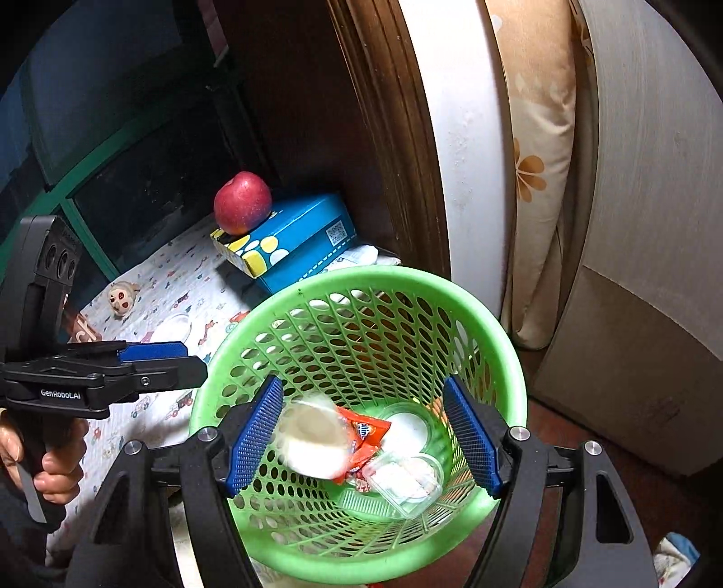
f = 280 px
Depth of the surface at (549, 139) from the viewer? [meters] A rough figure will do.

~0.32 m

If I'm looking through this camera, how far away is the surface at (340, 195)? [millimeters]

~358 mm

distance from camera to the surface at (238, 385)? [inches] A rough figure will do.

~10 in

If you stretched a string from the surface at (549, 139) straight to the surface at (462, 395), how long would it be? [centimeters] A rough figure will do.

~48 cm

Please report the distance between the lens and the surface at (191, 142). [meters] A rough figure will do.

~0.66 m

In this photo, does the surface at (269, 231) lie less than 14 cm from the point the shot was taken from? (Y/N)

N

